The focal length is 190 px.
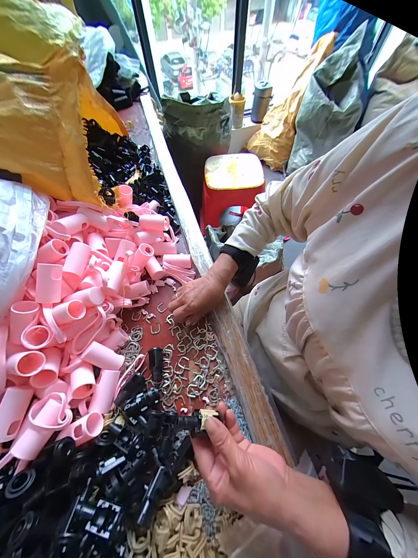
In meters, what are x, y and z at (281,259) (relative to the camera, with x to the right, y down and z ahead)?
(0.319, -0.086, 0.839)

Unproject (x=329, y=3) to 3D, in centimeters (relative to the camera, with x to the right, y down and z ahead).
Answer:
(64.6, -147.1, 102.4)

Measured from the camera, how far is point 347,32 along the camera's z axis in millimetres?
1041

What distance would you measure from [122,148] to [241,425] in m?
0.82

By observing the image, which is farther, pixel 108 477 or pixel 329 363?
pixel 108 477

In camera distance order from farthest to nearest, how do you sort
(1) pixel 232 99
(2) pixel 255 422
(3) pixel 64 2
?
(1) pixel 232 99, (3) pixel 64 2, (2) pixel 255 422

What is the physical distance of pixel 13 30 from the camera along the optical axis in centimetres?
60.0

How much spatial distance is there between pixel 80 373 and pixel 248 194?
0.90 metres

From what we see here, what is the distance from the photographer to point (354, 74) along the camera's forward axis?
43.93 inches

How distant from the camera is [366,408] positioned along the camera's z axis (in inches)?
7.02

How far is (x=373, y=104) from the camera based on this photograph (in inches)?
51.63

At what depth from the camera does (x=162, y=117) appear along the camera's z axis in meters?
1.18

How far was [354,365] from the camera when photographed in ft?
0.62

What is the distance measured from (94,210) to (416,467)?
558mm

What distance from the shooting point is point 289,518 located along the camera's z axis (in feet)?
0.56

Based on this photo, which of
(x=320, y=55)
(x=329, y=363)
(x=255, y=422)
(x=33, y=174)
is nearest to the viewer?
(x=329, y=363)

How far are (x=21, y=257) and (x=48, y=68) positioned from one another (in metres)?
0.34

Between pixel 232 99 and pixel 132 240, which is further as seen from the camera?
pixel 232 99

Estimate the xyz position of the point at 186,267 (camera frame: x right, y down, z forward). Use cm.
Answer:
(-5.2, -2.5, 44.1)

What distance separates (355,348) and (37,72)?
631mm

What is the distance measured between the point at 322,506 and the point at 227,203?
3.183 ft

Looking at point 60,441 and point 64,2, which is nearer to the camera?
point 60,441

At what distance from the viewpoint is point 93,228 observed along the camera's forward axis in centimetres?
41.2
